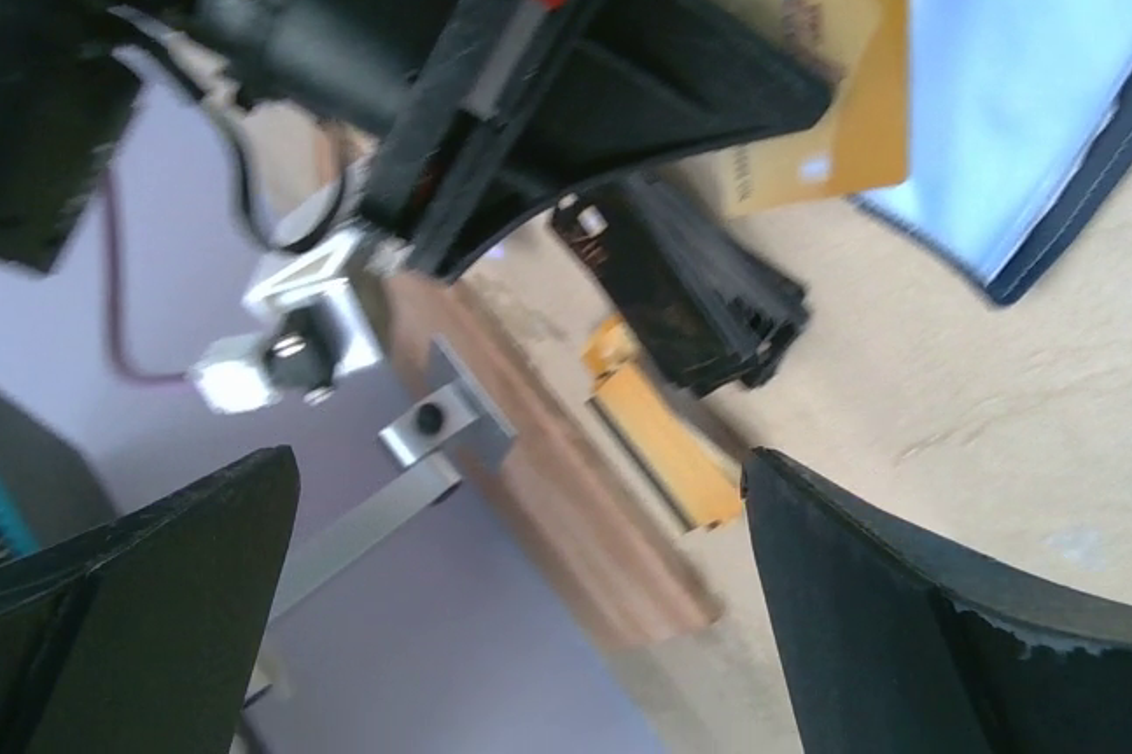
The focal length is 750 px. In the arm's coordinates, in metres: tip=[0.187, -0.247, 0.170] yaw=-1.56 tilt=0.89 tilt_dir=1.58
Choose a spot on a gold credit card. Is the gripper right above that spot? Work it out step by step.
Gold credit card: pixel (847, 90)
Spot straight below the gripper: (958, 170)
Error right in the image ≈ -0.032 m
Error up in the image ≈ 0.017 m
Image right, in the arm's axes = (cos(yaw), sin(yaw)) = (cos(-1.56), sin(-1.56)) = (0.011, -1.000)
Image up, in the arm's axes = (-sin(yaw), cos(yaw)) = (1.000, 0.011)
Move = error right * image right + error up * image up = -0.032 * (0.011, -1.000) + 0.017 * (1.000, 0.011) = (0.017, 0.032) m
Goal = tip + move = (0.187, -0.247) + (0.017, 0.032) = (0.204, -0.215) m
Distance to move = sqrt(0.017^2 + 0.032^2) = 0.036 m
Lined up (within 0.02 m)? 0.036 >= 0.02, so no
